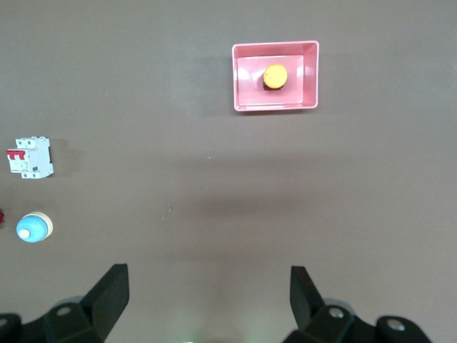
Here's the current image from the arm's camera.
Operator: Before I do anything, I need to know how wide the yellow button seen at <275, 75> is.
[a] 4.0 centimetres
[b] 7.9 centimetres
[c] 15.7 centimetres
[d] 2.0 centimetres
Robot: a
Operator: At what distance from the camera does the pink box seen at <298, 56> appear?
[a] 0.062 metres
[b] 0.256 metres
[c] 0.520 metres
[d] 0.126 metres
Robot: c
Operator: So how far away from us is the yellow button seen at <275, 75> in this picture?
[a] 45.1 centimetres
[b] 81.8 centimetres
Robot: a
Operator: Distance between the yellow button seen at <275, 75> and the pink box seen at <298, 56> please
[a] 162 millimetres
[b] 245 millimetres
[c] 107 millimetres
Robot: c
